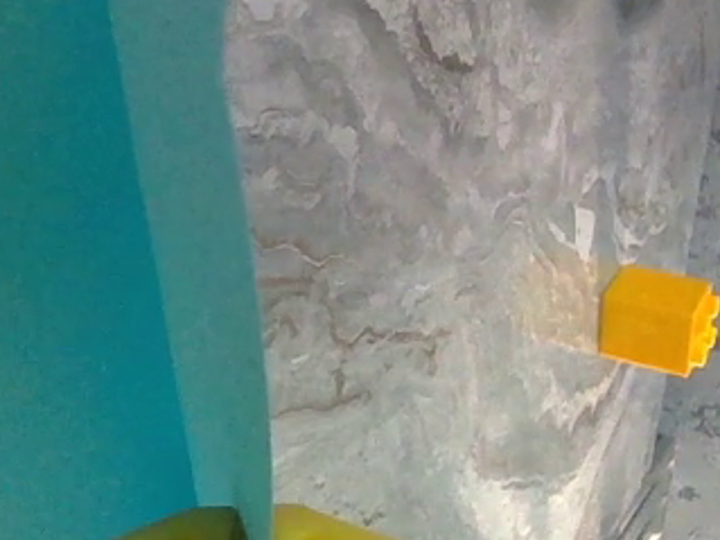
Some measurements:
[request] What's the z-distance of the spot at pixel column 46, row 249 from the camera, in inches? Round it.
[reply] Around 5 inches.
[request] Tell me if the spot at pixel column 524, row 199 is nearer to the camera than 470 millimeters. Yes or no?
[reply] Yes.
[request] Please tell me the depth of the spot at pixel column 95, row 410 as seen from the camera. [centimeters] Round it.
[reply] Maybe 13 centimeters.
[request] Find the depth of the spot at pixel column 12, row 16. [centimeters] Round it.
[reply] Close to 11 centimeters.
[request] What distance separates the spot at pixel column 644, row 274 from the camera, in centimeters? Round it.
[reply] Roughly 43 centimeters.
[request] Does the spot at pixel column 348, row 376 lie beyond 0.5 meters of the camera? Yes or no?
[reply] No.
